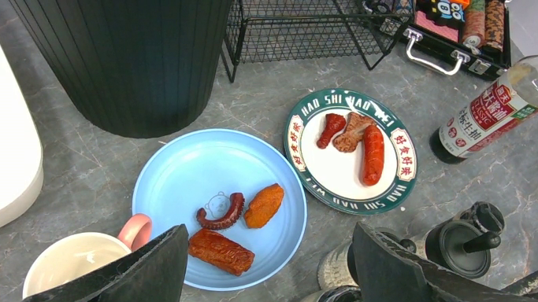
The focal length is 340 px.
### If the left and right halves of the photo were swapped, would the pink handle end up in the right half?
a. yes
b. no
a

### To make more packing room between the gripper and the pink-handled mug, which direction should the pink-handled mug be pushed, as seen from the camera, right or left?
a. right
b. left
b

